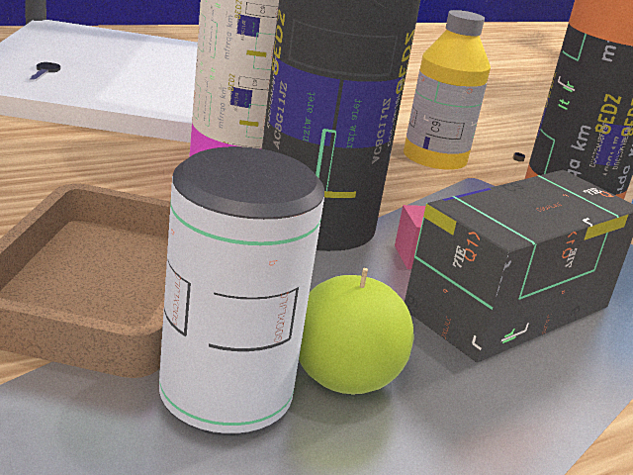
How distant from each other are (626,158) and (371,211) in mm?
194

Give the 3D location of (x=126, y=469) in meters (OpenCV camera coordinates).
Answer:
(-0.083, 0.101, 0.363)

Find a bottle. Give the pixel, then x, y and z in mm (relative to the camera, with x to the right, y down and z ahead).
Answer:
(449, 95), at (110, -118, 690)

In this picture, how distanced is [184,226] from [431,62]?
1.310ft

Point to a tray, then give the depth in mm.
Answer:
[87,276], 488 mm

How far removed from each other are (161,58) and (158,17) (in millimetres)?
2392

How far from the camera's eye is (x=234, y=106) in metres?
0.586

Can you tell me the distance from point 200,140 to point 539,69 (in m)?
0.599

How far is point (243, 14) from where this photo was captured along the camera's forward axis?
21.88 inches

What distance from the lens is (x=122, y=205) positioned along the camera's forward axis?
0.535 meters

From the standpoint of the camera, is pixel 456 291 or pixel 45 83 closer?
pixel 456 291

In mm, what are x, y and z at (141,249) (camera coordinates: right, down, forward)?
(-110, 8, 524)

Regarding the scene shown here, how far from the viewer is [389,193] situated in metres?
0.661

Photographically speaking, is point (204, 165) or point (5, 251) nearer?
point (204, 165)

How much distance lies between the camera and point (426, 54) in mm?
698

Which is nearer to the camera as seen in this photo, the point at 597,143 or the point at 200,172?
the point at 200,172

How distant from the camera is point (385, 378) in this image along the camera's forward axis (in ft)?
1.348

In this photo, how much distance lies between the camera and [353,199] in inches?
21.59

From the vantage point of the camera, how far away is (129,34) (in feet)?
2.912
